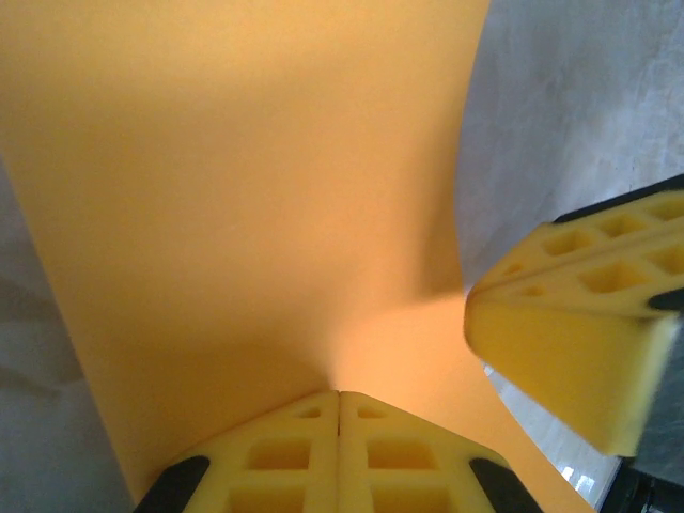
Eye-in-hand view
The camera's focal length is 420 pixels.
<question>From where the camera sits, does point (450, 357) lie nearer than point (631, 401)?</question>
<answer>nope</answer>
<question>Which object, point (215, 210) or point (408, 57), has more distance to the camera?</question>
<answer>Point (408, 57), by depth.</answer>
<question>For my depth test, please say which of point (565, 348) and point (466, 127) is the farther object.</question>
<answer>Point (466, 127) is the farther one.</answer>
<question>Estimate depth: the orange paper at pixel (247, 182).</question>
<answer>Approximately 0.07 m.</answer>
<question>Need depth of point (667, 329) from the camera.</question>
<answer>I'd say 0.07 m.</answer>
